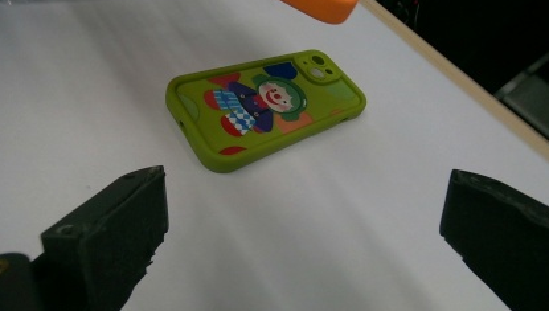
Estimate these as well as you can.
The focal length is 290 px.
**Question:** What is the distance between the camera and the green case at (265, 107)?
**Answer:** The camera sees the green case at (265, 107) at a depth of 20.5cm.

**Question:** nearer the camera? the surface at (345, 260) or the surface at (253, 117)
**Answer:** Between the surface at (345, 260) and the surface at (253, 117), the one more in the foreground is the surface at (345, 260).

**Question:** The surface at (396, 207) is how far from the camera?
**Answer:** The surface at (396, 207) sits 20.3cm from the camera.

**Question:** please estimate depth for the surface at (540, 265)
**Answer:** The surface at (540, 265) appears at a camera distance of 6.2cm.

**Question:** From this vantage point, how far off is the surface at (495, 70)?
**Answer:** The surface at (495, 70) appears at a camera distance of 135.2cm.

**Question:** How far is the surface at (459, 181) from me, looking through this camera?
**Answer:** The picture puts the surface at (459, 181) at a depth of 8.1cm.

